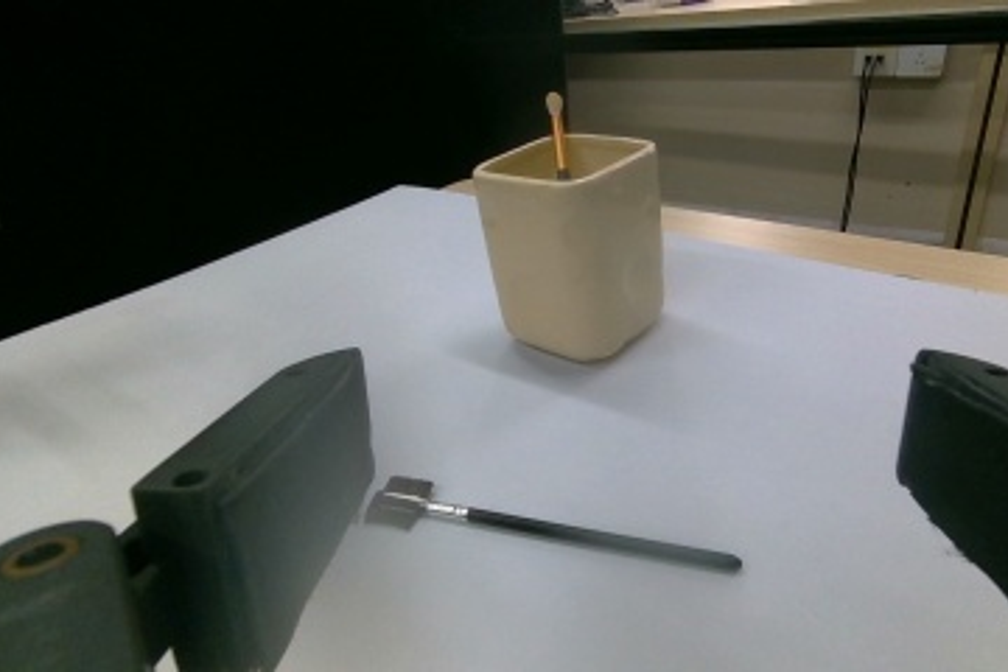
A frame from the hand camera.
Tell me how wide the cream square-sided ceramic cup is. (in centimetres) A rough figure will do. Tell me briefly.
10 centimeters
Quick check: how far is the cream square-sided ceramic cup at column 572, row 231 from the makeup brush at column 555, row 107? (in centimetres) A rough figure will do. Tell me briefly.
I'd say 11 centimeters.
